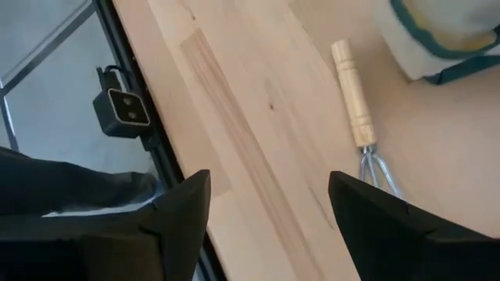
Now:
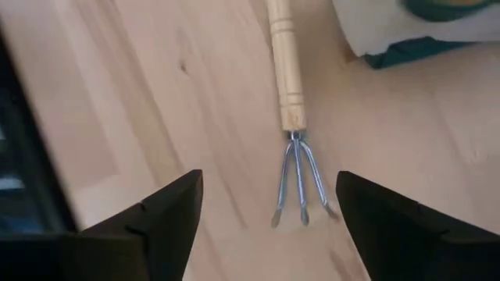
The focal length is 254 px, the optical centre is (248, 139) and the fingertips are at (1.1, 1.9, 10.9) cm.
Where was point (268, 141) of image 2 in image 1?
[345, 156]
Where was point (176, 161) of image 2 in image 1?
[275, 184]
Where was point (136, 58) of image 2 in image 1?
[238, 105]
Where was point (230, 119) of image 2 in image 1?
[312, 141]
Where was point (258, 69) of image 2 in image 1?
[330, 100]
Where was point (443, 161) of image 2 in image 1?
out of view
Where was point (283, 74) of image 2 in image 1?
[351, 102]
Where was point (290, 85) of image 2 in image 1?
[357, 110]
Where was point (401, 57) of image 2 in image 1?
[460, 72]
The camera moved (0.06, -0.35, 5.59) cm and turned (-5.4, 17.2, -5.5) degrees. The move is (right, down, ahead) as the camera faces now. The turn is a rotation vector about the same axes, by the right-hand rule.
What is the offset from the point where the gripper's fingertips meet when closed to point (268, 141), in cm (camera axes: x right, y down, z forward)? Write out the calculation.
Match in image 1: (345, 156)
Lens distortion: small
Without the rotation = (345, 156) rotated by (5.4, -17.2, 5.5) degrees = (264, 137)
Disparity in x = 264 - 268 = -4 px, too small to triangulate
Estimated depth: about 18.1 cm
Right of the camera = (x - centre x) * depth / focal length = (268 - 248) * 18.1 / 254 = 1.4 cm
Down from the camera = (y - centre y) * depth / focal length = (141 - 139) * 18.1 / 254 = 0.1 cm
From the fingertips = (right, down, depth) - fingertips = (1.4, 0.1, 18.1) - (1.1, 1.9, 10.9) = (0.3, -1.8, 7.2) cm
Between the fingers? no
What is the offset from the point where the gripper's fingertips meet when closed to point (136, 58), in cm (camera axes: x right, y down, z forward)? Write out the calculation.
Match in image 1: (238, 105)
Lens distortion: small
Without the rotation = (238, 105) rotated by (5.4, -17.2, 5.5) degrees = (162, 73)
Disparity in x = 162 - 136 = 26 px
Pixels from centre = 162 - 248 = -86 px
Depth = (focal length * move right - pixels from centre * move ahead) / disparity = (254 * 0.06 - (-86) * 5.59) / 26 = (15.24 - (-480.74)) / 26 = 495.98 / 26 = 19.1 cm
Right of the camera = (x - centre x) * depth / focal length = (136 - 248) * 19.1 / 254 = -8.4 cm
Down from the camera = (y - centre y) * depth / focal length = (58 - 139) * 19.1 / 254 = -6.1 cm
From the fingertips = (right, down, depth) - fingertips = (-8.4, -6.1, 19.1) - (1.1, 1.9, 10.9) = (-9.5, -8.0, 8.2) cm
Between the fingers? no
